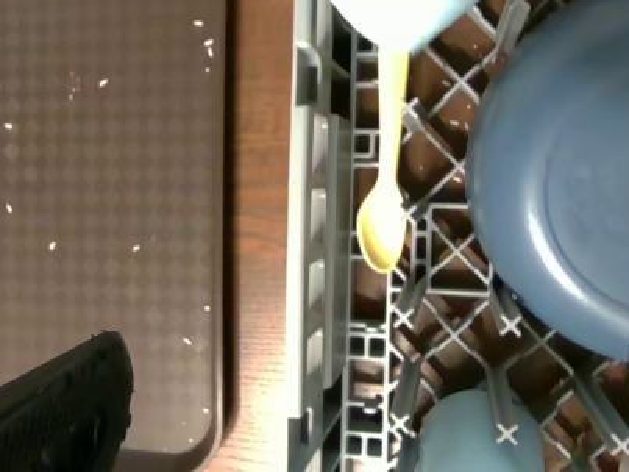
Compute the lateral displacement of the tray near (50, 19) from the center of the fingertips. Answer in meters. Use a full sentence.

Measured left/right from the fingertips, the tray near (50, 19) sits 0.25 m to the left.

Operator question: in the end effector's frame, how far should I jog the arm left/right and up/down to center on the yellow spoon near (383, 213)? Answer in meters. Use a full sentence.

To line the gripper up with the yellow spoon near (383, 213) in its own frame, it should move 0.01 m to the right and 0.07 m down.

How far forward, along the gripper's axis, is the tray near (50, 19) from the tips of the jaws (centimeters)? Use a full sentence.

Counting only the direction the gripper points, the tray near (50, 19) is ahead of the jaw tips by 33 cm.

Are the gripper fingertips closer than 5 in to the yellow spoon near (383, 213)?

no

